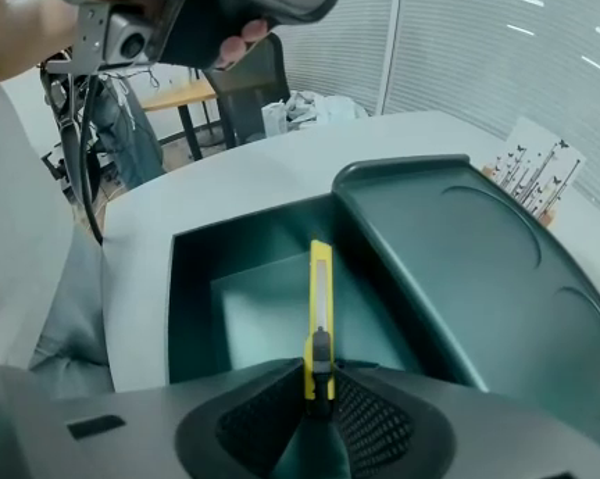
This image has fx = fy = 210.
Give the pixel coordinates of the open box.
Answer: (188,268)
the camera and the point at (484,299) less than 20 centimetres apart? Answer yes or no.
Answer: yes
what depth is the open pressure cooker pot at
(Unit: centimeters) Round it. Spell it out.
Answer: no open pressure cooker pot in this image
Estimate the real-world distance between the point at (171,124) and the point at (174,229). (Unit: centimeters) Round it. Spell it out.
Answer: three hundred fifty-two centimetres
